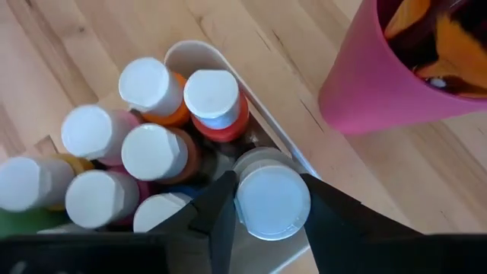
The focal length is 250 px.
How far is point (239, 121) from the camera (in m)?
0.134
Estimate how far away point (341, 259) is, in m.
0.069
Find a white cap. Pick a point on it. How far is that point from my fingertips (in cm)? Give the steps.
Where the fingertips would meet: pixel (268, 182), depth ≈ 11.0 cm
White cap: pixel (154, 148), depth ≈ 11.7 cm
Forward = object depth - fingertip depth = 11.7 - 11.0 = 0.7 cm
Right of the fingertips ≈ -5.3 cm
Down from the fingertips ≈ -1.5 cm
Distance = √(forward² + right² + down²) = √(0.7² + (-5.3)² + (-1.5)²) = 5.6 cm
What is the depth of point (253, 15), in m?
0.235
